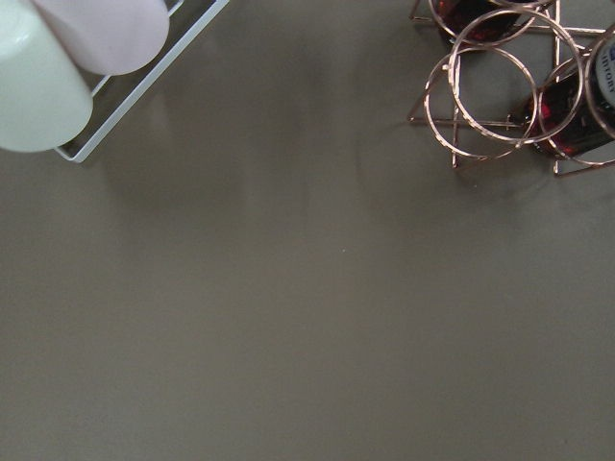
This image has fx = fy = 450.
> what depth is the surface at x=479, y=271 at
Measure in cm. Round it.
39 cm
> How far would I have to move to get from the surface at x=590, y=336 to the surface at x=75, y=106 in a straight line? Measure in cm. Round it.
45 cm
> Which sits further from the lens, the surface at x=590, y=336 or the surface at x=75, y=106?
the surface at x=590, y=336
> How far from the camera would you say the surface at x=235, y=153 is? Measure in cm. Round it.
39 cm
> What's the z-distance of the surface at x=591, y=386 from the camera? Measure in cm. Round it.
39 cm
